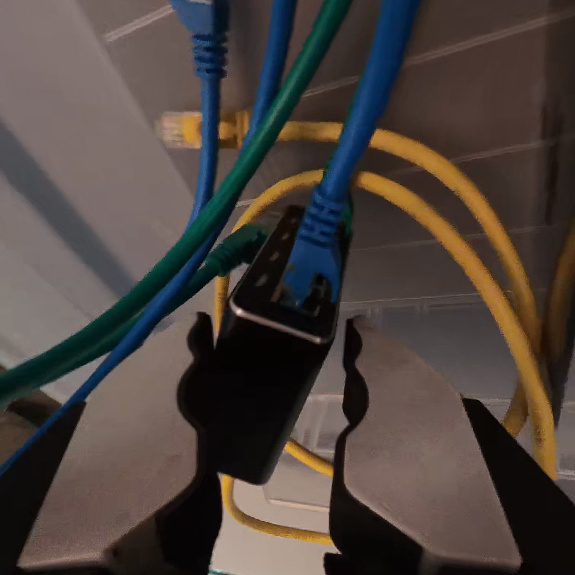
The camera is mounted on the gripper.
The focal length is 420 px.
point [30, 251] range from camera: 10 in
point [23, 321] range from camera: 13 in
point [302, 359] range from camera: 4 in
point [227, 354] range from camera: 4 in
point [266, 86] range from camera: 5 in
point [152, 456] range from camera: 3 in
